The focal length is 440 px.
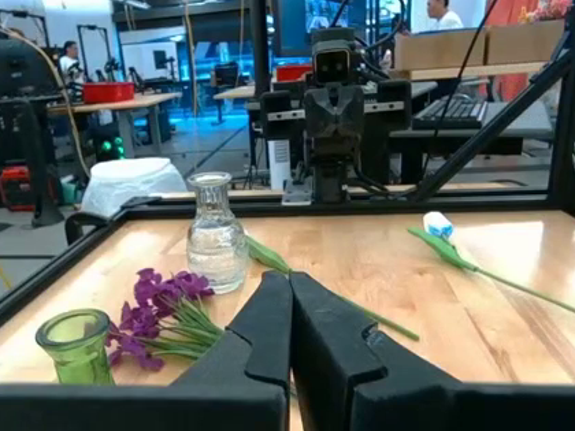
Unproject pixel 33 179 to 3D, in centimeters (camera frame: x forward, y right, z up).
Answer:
(346.2, -208.9, 29.4)

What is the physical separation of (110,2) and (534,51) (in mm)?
4562

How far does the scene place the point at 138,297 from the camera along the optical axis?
41.3cm

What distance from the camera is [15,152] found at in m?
3.84

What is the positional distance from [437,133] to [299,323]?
1117 millimetres

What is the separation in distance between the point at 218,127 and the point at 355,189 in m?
4.56

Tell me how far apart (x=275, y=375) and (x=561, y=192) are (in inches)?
31.60

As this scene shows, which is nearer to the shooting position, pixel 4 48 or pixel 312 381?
pixel 312 381

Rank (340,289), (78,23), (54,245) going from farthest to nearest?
(78,23)
(54,245)
(340,289)

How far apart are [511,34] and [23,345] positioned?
278.6 centimetres

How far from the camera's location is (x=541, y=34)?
8.221 ft

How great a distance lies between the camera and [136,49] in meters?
5.08

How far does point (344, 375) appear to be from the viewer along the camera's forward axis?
6.4cm

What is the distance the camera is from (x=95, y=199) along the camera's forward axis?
2418 mm

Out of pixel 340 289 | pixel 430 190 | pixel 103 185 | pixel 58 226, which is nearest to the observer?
pixel 340 289

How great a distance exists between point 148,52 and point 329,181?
4988mm

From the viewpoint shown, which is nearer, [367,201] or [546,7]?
[367,201]

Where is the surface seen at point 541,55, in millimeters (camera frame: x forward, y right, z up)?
(2535, 1368, 868)

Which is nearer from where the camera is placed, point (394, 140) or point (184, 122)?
point (394, 140)

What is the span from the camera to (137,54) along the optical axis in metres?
5.08

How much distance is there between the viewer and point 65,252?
0.62 m

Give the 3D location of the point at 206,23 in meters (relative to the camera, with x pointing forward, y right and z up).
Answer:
(5.078, -0.949, 2.212)

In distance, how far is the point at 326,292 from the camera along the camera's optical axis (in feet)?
0.30
